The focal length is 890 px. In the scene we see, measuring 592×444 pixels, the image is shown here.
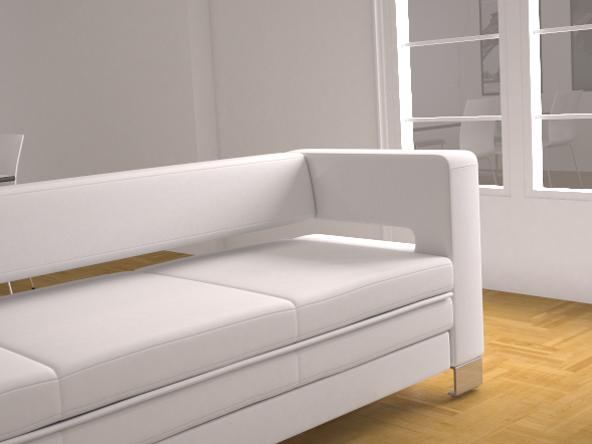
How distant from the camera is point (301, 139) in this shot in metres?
5.51

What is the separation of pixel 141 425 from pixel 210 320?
32 centimetres

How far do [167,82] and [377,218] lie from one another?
10.6 ft

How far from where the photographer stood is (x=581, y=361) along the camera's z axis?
3474 mm

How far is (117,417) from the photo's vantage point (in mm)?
2091

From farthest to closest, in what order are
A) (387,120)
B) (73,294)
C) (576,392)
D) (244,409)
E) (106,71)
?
(106,71), (387,120), (576,392), (73,294), (244,409)

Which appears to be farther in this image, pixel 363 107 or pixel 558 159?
pixel 363 107

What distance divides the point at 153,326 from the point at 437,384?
1406 millimetres

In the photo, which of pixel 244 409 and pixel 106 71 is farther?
pixel 106 71

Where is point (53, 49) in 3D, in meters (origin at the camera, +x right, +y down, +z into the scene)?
(-1.95, -1.39, 7.07)

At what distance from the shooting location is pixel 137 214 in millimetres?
2847

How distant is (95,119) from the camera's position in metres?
6.77

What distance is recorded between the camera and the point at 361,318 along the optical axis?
8.85 ft

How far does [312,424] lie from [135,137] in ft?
13.8

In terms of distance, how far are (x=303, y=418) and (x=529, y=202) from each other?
7.57 feet

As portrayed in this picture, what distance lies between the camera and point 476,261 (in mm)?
3121

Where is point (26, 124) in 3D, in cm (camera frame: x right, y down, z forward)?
(-232, -84, 755)

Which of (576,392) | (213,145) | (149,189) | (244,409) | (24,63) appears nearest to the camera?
(244,409)

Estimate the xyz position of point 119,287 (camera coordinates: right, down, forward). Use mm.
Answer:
(-540, 201, 2701)

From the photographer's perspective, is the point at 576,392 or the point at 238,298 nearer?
the point at 238,298

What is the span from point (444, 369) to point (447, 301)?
23 cm

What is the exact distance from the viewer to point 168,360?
2.18 meters

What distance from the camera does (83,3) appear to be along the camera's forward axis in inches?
263
